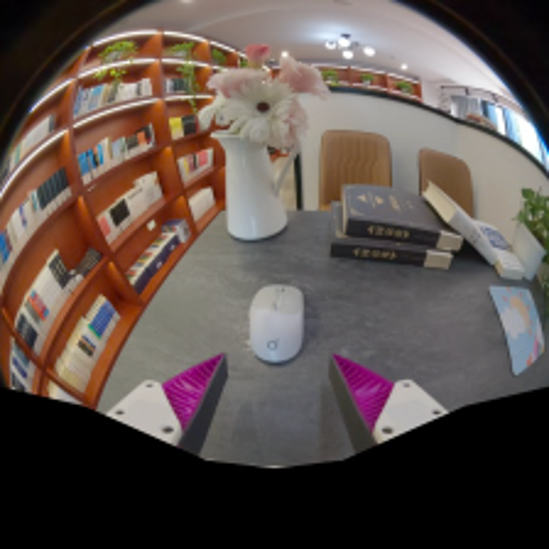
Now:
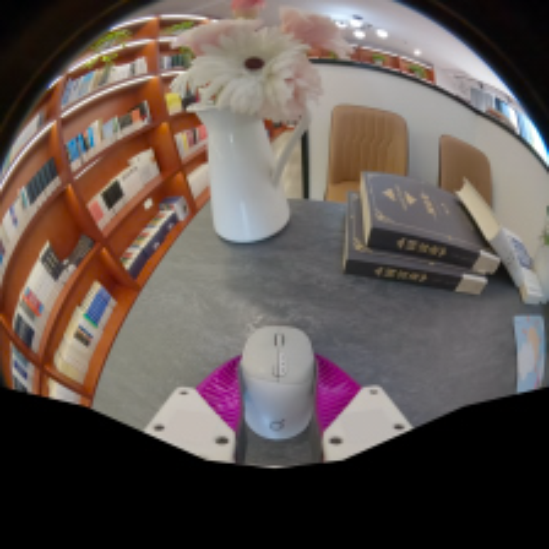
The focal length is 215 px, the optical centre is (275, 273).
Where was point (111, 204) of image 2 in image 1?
[118, 222]
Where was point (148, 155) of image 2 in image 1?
[152, 178]
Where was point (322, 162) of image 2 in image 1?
[314, 185]
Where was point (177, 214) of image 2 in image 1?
[179, 236]
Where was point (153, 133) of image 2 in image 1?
[157, 157]
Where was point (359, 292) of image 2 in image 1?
[342, 268]
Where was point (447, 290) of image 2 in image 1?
[416, 265]
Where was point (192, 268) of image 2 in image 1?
[212, 258]
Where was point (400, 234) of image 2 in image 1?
[369, 222]
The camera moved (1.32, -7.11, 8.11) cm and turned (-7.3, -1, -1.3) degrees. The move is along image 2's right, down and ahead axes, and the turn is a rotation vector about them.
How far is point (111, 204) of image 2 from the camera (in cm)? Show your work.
Same point in image 1: (118, 222)
Lens distortion: too large to triangulate
Estimated depth ≈ 98.0 cm
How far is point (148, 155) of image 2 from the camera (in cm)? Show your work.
Same point in image 1: (152, 178)
Lens distortion: too large to triangulate
Estimated depth ≈ 116.2 cm
